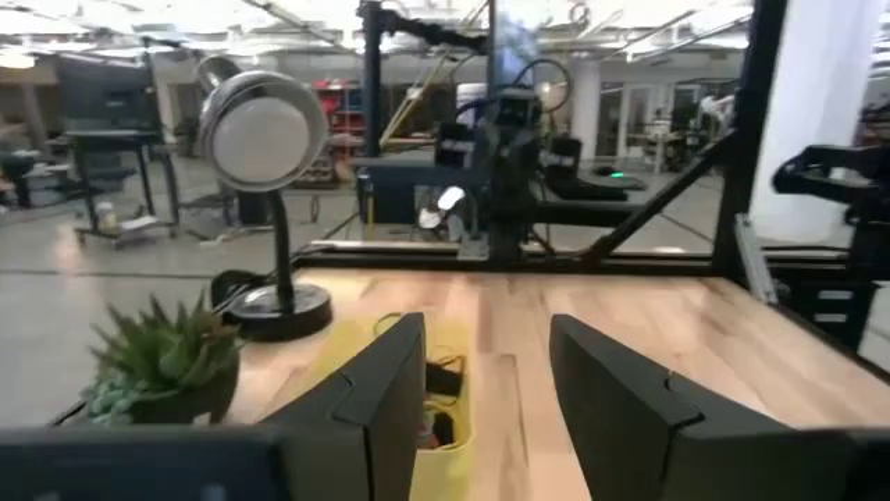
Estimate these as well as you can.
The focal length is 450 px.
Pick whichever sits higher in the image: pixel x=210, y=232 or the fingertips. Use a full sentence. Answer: Pixel x=210, y=232 is higher in the image.
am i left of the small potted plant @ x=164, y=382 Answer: no
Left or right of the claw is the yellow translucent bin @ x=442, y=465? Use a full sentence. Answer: To bring the tool in line with the yellow translucent bin, nudge it left.
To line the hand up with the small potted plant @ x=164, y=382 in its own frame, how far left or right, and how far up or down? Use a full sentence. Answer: To line the gripper up with the small potted plant @ x=164, y=382 in its own frame, it should move 22.1 cm left and 14.6 cm down.
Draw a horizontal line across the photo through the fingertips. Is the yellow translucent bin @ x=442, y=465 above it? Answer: No.
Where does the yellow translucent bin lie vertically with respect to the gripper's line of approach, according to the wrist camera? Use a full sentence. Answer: The up/down offset of the yellow translucent bin from the tool axis, in the end effector's frame, is 16.3 cm down.
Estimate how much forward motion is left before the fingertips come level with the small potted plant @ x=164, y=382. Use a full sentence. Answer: Projected onto the approach axis, the distance from the fingertips to the small potted plant @ x=164, y=382 comes to 18.1 cm.
